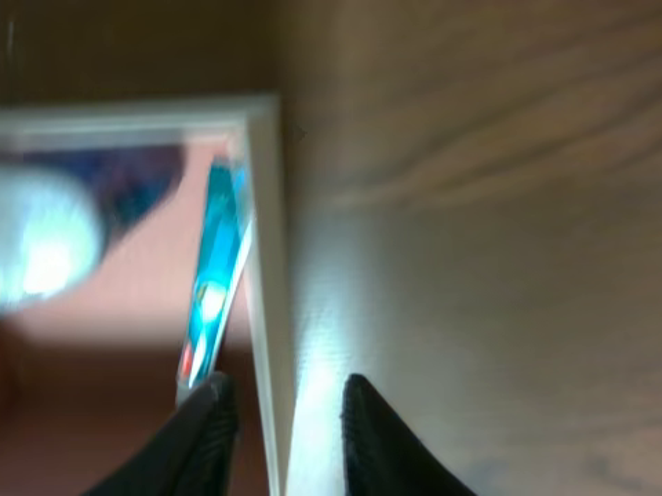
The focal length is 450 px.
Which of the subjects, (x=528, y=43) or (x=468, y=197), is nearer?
(x=528, y=43)

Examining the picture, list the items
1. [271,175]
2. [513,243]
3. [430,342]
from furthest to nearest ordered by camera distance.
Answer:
[430,342]
[513,243]
[271,175]

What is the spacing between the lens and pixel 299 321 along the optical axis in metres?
0.26

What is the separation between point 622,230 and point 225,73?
21.3 centimetres

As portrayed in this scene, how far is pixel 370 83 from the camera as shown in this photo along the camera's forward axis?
8.34 inches

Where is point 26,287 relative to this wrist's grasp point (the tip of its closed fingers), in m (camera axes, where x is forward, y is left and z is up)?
(0.036, 0.085, 0.022)

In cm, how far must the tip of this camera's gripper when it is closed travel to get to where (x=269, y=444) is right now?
9.9

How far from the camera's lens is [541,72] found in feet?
0.69

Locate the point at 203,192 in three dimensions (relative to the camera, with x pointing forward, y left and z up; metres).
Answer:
(0.230, 0.067, 0.029)

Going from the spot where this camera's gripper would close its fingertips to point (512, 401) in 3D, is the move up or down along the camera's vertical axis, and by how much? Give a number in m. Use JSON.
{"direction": "down", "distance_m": 0.059}

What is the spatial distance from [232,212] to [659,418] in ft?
0.92

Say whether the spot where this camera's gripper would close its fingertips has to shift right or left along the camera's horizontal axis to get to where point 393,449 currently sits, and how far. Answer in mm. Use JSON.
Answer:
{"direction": "right", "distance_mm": 19}

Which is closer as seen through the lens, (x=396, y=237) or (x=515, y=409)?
(x=396, y=237)

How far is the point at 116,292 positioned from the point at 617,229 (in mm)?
273

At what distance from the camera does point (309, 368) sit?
0.28 m

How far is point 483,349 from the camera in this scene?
0.27 metres

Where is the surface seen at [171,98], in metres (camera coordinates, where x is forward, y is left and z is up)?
(0.212, 0.078, 0.074)

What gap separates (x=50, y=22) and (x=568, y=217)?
0.27 m

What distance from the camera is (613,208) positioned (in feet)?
0.77

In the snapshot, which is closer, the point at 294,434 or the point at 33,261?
the point at 33,261

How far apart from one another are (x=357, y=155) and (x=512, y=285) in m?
0.11

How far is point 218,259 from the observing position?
229mm

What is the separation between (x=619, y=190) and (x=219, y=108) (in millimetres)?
200

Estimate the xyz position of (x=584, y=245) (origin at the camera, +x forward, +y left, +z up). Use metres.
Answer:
(0.243, -0.129, 0.001)

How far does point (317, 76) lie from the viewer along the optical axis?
0.21m

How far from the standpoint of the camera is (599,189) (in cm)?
23.2

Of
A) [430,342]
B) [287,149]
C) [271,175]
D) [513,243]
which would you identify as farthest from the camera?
[430,342]
